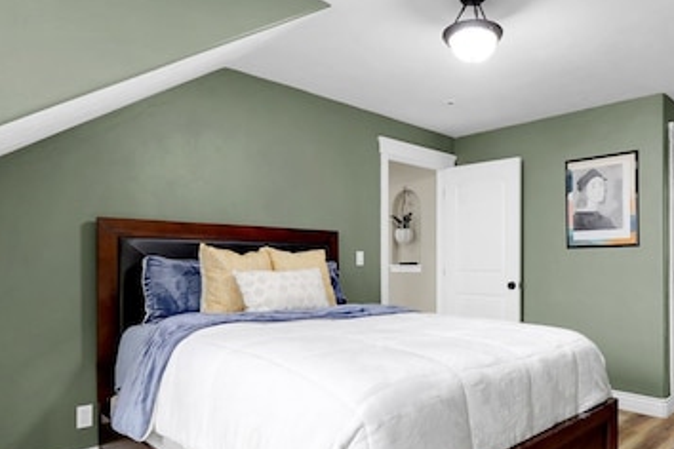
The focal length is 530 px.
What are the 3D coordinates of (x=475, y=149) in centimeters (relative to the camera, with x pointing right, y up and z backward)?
(134, 70, -502)

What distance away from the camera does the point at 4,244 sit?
2808 millimetres

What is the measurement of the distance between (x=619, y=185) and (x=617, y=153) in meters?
0.25

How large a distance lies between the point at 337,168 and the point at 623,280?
7.73 feet

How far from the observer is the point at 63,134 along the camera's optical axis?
3.01 metres

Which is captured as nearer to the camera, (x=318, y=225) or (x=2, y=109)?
(x=2, y=109)

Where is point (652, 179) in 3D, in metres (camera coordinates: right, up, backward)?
(2.31, 0.33, -3.67)

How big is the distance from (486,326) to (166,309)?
1.65 meters

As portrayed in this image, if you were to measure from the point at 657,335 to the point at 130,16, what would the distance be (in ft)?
12.2

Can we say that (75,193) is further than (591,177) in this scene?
No

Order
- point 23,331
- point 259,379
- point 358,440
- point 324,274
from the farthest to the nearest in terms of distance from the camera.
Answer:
1. point 324,274
2. point 23,331
3. point 259,379
4. point 358,440

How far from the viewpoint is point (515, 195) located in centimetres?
453

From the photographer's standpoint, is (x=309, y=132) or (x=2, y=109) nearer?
(x=2, y=109)

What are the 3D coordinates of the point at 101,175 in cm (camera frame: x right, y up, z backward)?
(-123, 24, -310)

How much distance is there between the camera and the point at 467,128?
488 centimetres

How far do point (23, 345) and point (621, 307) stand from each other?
3.83 m

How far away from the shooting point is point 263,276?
3072mm

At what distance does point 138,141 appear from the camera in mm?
3231

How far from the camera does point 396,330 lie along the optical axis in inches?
93.0

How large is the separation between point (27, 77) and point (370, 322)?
5.45 feet

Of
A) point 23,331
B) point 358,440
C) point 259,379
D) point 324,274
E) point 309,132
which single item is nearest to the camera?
point 358,440

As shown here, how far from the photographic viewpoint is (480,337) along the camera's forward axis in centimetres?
213

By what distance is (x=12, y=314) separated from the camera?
2.80 meters
